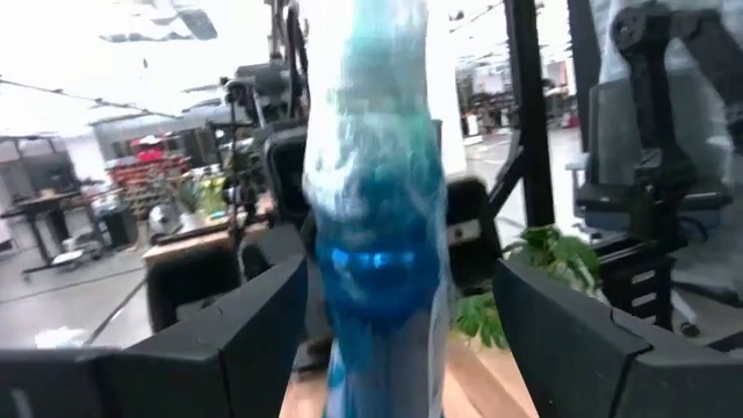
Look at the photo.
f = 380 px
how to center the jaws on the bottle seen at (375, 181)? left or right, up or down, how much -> left 10 mm; up 31 mm
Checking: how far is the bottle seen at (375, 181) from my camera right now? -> ~91 mm
